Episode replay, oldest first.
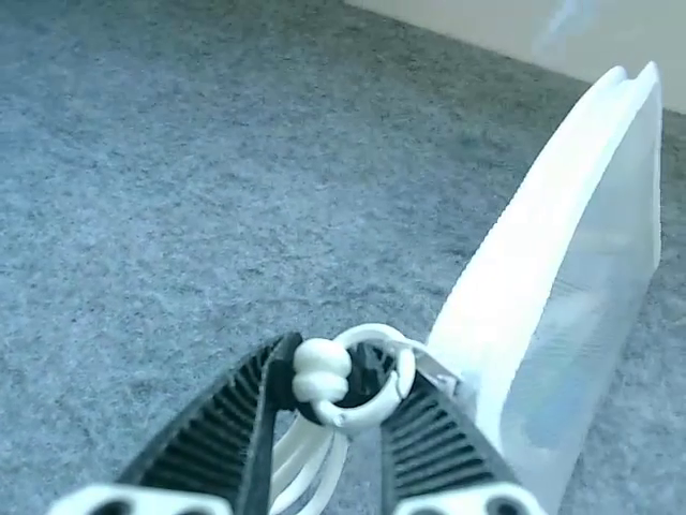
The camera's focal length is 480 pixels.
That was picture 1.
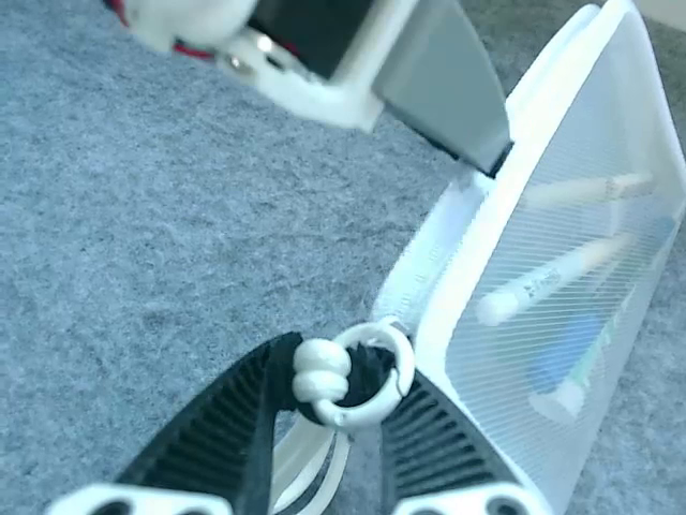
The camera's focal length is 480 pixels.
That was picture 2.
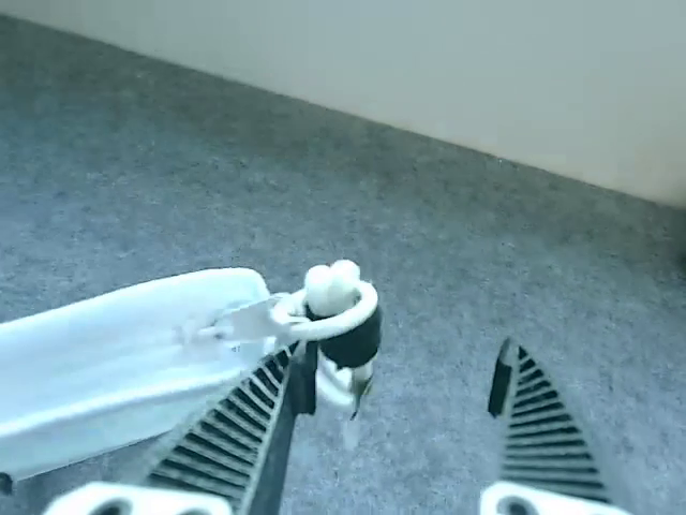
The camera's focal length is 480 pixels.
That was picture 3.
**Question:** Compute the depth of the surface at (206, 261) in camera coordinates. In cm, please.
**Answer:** around 37.4 centimeters

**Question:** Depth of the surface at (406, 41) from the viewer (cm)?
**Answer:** around 43.2 centimeters

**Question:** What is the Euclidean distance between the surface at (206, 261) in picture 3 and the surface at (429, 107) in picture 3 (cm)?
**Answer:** around 26.4 centimeters

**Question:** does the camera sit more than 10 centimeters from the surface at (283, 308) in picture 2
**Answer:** yes

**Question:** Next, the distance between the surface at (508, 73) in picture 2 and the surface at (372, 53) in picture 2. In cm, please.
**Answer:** around 25.5 centimeters

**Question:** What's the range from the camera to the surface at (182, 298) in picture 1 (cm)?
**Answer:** around 24.8 centimeters

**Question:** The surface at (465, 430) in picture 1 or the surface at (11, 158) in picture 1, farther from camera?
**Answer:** the surface at (11, 158) in picture 1

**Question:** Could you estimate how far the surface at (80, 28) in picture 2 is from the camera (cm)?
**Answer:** around 31.6 centimeters

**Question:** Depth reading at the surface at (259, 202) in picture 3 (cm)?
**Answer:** around 42.4 centimeters

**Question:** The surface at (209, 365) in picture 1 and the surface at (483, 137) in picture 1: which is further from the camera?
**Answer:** the surface at (483, 137) in picture 1

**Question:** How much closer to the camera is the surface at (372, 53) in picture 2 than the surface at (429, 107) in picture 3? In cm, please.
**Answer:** 39.1 centimeters

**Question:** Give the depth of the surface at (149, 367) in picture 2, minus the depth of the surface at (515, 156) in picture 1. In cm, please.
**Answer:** -12.3 centimeters

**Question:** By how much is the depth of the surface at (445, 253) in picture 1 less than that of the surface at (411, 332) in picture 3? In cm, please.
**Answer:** 9.4 centimeters

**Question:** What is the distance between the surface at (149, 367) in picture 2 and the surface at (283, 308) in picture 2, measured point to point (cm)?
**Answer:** around 6.1 centimeters

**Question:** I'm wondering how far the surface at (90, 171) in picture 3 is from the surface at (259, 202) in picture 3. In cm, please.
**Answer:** around 14.4 centimeters

